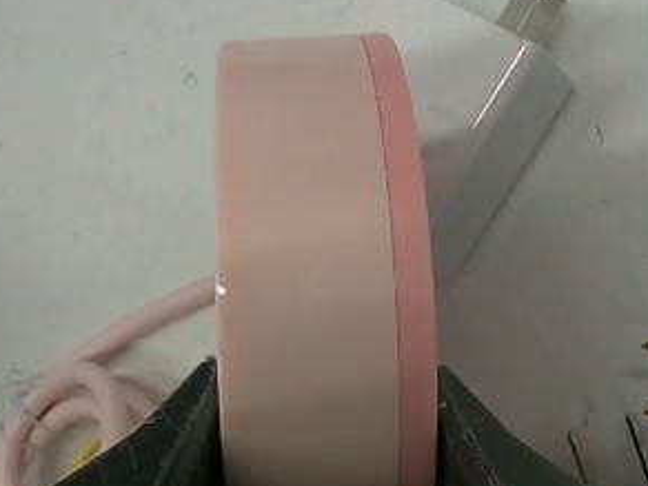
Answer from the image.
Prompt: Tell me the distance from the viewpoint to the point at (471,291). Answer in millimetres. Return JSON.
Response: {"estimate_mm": 216}

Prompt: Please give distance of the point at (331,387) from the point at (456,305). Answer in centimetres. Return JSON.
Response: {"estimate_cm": 11.5}

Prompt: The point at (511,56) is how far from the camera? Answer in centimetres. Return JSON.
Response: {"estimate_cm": 19.2}

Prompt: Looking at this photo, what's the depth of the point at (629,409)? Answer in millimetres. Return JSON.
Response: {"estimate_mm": 192}

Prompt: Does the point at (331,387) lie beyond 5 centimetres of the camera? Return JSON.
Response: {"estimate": true}

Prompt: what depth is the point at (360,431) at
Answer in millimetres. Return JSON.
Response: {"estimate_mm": 107}

